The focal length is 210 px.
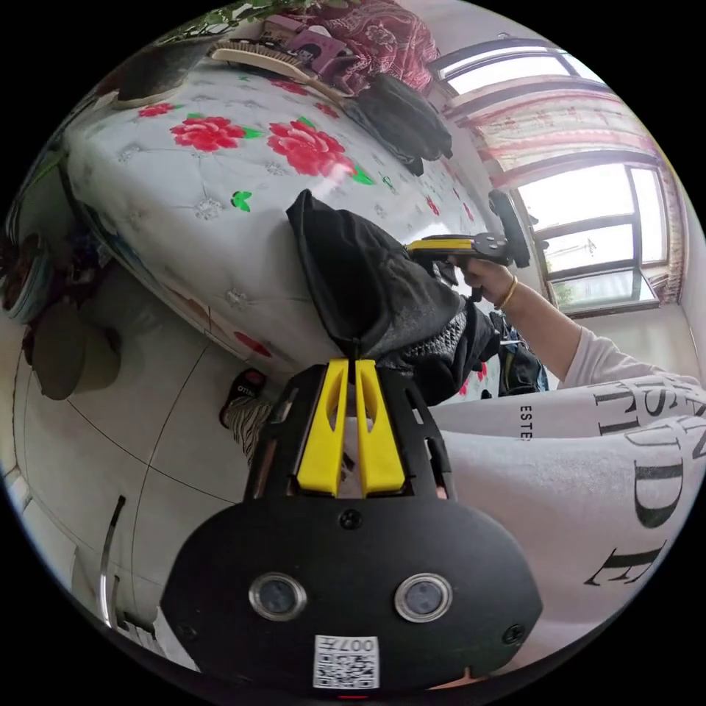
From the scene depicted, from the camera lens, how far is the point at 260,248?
23.4 centimetres

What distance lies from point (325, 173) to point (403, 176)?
40.3cm

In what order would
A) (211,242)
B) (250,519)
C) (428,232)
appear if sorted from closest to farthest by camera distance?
(250,519) → (211,242) → (428,232)

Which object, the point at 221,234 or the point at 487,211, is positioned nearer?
the point at 221,234

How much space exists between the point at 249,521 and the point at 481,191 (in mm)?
2428

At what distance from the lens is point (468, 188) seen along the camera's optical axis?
51.16 inches

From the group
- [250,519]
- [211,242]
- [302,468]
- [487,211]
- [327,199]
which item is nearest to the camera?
[250,519]

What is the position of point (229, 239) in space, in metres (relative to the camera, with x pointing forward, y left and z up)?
(0.210, 0.161, 0.153)

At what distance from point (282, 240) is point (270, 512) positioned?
0.989 feet

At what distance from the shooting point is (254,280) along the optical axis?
0.24 meters

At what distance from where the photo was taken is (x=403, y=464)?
68mm

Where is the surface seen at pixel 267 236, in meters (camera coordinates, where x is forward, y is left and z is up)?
(0.239, 0.119, 0.167)

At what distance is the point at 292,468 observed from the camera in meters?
0.06

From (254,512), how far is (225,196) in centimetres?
34.3

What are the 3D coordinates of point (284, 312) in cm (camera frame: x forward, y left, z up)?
(26.7, 9.6, 6.4)

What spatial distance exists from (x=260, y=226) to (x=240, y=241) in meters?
0.04

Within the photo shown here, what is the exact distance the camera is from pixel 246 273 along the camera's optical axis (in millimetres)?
232

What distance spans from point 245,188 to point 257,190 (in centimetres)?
1.9

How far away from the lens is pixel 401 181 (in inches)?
20.30

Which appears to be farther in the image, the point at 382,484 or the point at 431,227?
the point at 431,227

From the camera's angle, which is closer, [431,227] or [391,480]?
[391,480]

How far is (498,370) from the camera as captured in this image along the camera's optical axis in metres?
0.94

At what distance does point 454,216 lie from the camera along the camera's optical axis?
822 millimetres
